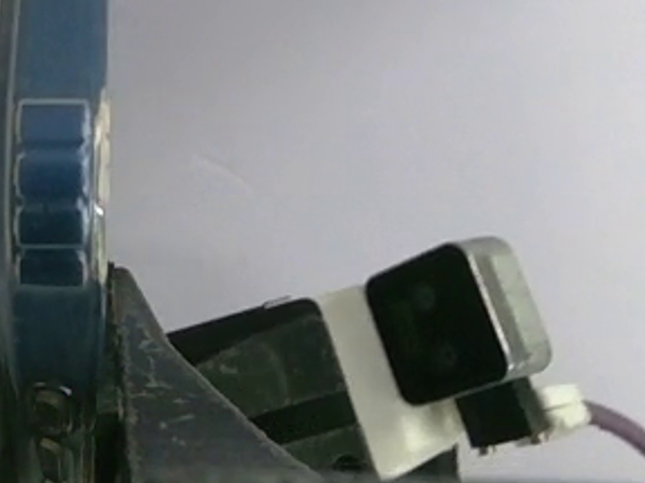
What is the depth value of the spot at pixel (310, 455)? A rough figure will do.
28 cm

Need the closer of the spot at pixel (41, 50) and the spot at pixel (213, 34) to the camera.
The spot at pixel (41, 50)

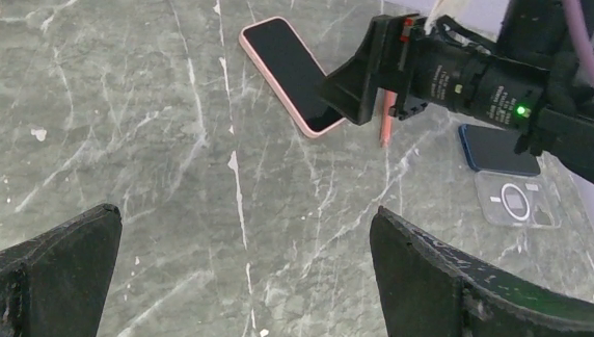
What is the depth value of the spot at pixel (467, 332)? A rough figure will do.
8 cm

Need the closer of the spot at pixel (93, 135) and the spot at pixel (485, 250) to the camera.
The spot at pixel (93, 135)

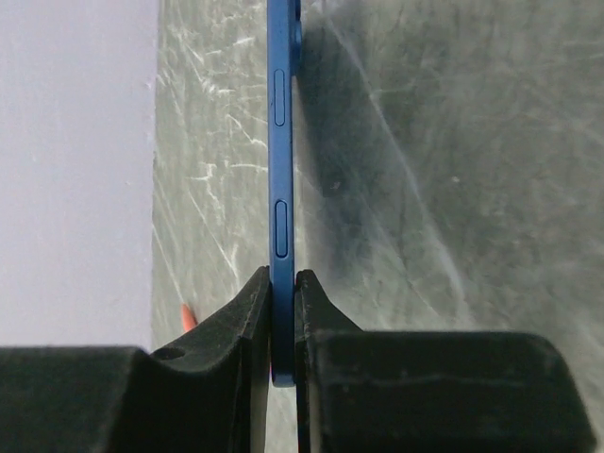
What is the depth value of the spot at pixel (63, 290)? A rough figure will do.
44 cm

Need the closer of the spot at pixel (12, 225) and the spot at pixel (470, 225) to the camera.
The spot at pixel (470, 225)

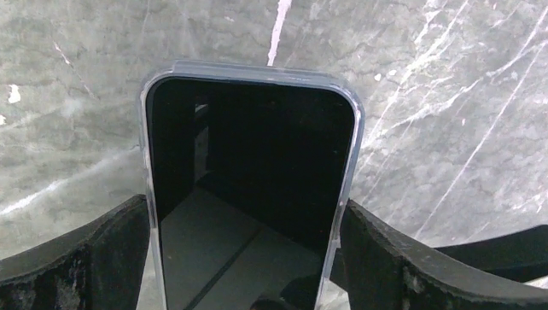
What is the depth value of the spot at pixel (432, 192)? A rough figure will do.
27 cm

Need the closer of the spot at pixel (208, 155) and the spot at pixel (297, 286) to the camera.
The spot at pixel (208, 155)

